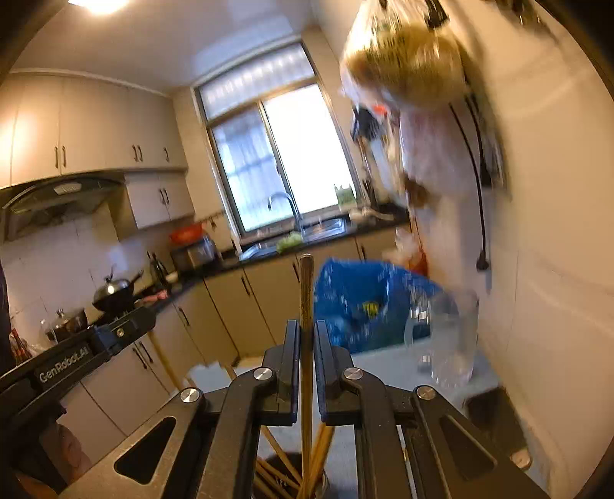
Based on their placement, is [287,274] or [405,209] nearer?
[405,209]

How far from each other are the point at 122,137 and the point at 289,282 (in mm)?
1618

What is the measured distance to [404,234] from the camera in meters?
1.056

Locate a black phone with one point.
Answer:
(495, 414)

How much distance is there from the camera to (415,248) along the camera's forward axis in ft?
3.450

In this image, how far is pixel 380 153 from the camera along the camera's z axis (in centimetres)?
131.8

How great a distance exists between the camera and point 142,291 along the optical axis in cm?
153.9

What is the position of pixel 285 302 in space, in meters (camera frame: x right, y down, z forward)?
(-0.109, 0.245, 1.547)

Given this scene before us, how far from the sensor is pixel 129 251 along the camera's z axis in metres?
1.521

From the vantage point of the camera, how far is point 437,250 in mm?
870

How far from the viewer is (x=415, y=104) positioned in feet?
1.101

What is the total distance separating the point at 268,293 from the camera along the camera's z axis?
154.6 centimetres

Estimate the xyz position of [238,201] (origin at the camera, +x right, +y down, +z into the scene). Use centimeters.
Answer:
(-59.3, -59.8, 209.7)

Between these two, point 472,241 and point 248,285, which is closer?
point 472,241

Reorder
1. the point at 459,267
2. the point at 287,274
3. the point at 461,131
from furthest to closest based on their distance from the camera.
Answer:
the point at 287,274, the point at 459,267, the point at 461,131

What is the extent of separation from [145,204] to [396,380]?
1840mm

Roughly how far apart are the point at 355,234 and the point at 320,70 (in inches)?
59.24

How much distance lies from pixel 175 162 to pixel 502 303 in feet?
7.529

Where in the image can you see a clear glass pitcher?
(446, 337)
